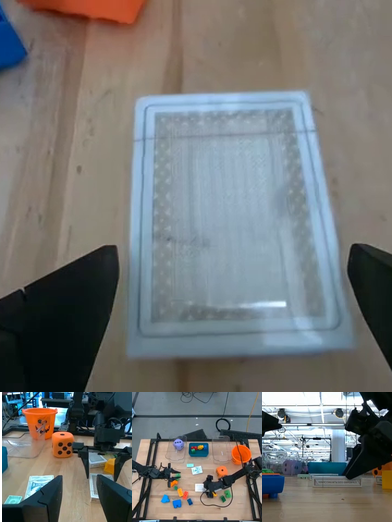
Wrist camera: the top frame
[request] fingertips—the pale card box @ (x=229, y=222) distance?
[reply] Approximately 1.1 cm.
